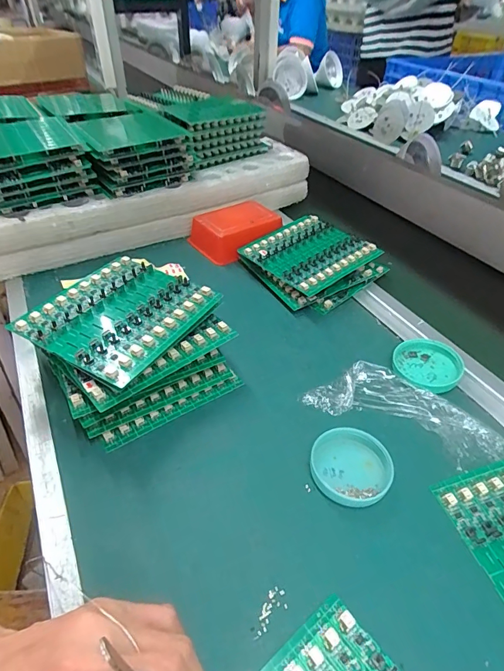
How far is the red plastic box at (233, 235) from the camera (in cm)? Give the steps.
Endpoints: (199, 252), (262, 205)
True span ≈ 11.7 cm
Span in pixels = sqrt((262 - 199)^2 + (252 - 205)^2) = 79 px
Focal length ≈ 400 px
Distance from the camera = focal length * true span / span in pixels = 400 * 11.7 / 79 = 59.2 cm
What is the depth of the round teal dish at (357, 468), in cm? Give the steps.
Endpoints: (310, 467), (394, 468)
True span ≈ 6.9 cm
Span in pixels = sqrt((394 - 310)^2 + (468 - 467)^2) = 84 px
Distance from the camera = focal length * true span / span in pixels = 400 * 6.9 / 84 = 32.9 cm
